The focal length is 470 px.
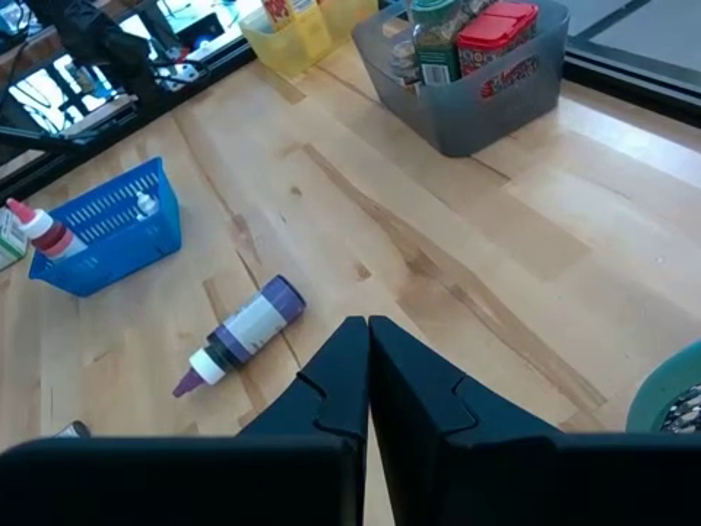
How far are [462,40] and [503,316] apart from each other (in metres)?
0.248

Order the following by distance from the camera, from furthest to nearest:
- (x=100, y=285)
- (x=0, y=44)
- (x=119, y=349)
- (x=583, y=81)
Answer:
(x=0, y=44), (x=100, y=285), (x=583, y=81), (x=119, y=349)

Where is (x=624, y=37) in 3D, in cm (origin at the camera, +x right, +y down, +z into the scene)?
(97.3, -80.2, 169.9)

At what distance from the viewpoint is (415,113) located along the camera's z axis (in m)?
0.455

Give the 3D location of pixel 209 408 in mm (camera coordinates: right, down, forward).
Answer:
(-107, 110, 354)

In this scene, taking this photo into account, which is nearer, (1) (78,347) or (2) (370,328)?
(2) (370,328)

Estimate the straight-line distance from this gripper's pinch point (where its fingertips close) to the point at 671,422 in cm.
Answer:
14.9

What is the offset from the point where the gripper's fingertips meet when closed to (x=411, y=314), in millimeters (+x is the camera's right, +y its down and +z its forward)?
(38, 20, 242)

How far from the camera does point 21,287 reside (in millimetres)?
552

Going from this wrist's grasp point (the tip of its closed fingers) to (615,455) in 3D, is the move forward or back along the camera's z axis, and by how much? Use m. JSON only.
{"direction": "back", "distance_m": 0.074}

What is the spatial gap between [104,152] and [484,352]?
67.2 centimetres

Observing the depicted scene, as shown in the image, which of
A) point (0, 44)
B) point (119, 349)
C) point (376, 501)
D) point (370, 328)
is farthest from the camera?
point (0, 44)

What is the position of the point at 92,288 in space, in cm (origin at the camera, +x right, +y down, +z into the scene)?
(-27.0, 2.7, 48.3)

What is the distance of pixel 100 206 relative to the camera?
524mm

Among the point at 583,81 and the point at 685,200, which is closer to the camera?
the point at 685,200

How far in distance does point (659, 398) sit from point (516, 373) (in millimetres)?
118

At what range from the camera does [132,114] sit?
73.4cm

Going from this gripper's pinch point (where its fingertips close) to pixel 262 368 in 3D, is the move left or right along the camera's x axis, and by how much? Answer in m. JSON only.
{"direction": "left", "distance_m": 0.075}

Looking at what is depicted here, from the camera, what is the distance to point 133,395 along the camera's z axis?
387 millimetres

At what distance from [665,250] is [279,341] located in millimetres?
280

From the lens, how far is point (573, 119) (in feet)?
1.407

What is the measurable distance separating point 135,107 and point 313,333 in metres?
0.575

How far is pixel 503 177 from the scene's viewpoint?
41.0cm

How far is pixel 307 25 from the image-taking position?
2.099ft

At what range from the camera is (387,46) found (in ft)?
1.654

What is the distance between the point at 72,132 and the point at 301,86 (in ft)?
1.328

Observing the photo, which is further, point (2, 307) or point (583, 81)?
point (2, 307)
